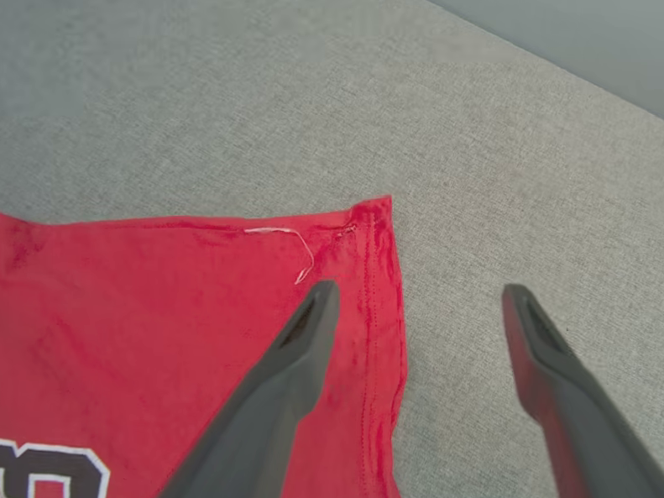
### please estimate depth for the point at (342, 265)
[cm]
24.0cm from the camera.

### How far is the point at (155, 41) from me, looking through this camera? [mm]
Roughly 306mm from the viewpoint.

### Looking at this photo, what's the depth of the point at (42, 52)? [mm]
Roughly 311mm.

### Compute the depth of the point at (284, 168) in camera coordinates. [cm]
I'd say 26.6cm.

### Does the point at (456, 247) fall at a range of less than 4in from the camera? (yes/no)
No.

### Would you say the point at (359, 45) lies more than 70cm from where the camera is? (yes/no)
No.

